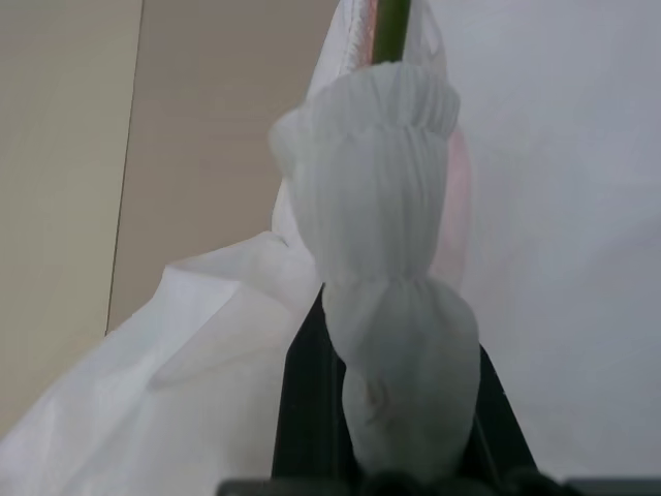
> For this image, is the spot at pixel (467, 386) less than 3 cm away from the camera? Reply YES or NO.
NO
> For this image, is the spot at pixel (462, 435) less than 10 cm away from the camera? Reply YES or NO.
YES
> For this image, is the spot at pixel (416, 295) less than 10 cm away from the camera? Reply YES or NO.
YES
